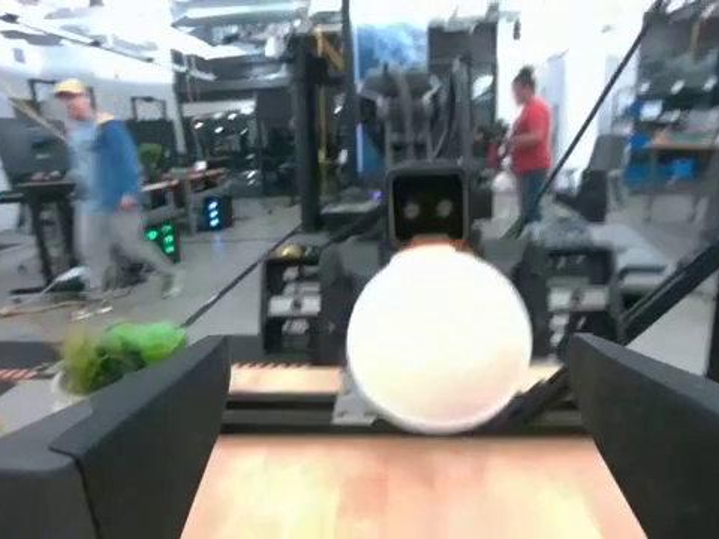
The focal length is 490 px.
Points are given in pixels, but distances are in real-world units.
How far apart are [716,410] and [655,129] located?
6036mm

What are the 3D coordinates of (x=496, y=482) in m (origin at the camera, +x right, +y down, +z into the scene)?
(0.139, 0.217, 0.490)

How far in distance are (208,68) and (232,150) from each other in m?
0.931

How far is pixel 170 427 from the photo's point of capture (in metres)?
0.080

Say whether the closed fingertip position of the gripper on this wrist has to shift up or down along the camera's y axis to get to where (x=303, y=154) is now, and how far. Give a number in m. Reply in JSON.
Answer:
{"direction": "up", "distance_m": 0.276}

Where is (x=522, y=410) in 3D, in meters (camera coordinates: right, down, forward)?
(0.188, 0.164, 0.559)

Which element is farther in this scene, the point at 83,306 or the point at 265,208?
the point at 265,208

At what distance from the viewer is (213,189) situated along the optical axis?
18.594 ft

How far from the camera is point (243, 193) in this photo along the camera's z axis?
5754 millimetres

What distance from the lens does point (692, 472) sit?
0.073m

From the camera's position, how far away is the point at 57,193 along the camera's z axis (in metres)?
3.814

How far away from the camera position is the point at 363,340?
117 mm

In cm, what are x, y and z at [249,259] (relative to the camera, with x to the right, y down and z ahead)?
(-112.4, -9.9, 495.1)

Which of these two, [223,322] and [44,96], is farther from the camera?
[44,96]

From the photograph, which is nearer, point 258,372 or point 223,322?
point 258,372

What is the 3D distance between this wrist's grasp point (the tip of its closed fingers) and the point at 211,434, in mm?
43

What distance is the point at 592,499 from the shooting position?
46.0 centimetres

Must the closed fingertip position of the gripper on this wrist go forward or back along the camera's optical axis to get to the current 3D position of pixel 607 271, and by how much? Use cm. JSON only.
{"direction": "forward", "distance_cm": 13.2}

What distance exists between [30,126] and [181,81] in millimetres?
1993

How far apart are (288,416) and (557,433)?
1.048ft

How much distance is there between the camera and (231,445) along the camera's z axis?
0.570m

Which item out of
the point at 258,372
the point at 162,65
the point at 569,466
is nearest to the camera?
the point at 569,466

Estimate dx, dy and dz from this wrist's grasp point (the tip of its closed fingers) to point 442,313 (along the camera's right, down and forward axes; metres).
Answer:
(0.010, -0.010, 0.004)

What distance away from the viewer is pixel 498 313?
0.113 metres

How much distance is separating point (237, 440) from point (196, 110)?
5.566 metres

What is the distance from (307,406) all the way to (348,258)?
426mm

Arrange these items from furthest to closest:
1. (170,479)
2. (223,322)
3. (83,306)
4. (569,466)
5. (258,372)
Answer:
(83,306) > (223,322) > (258,372) > (569,466) > (170,479)
